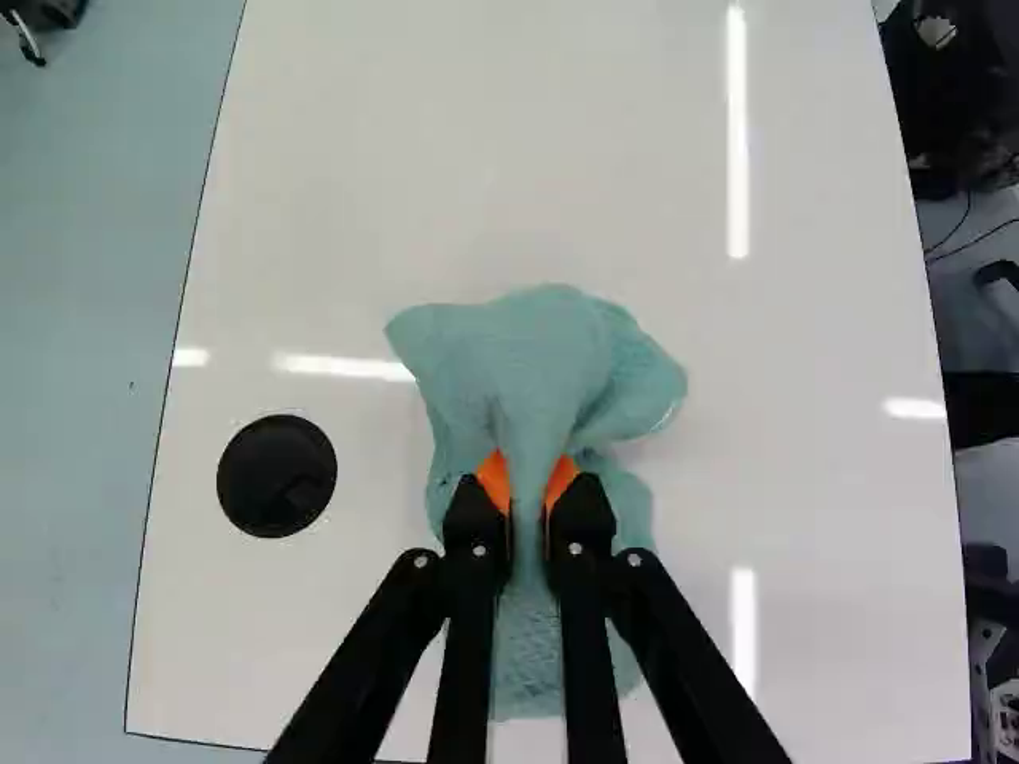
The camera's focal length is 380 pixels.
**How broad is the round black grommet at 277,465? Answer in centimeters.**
9.1 centimeters.

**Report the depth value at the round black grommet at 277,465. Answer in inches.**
11.1 inches.

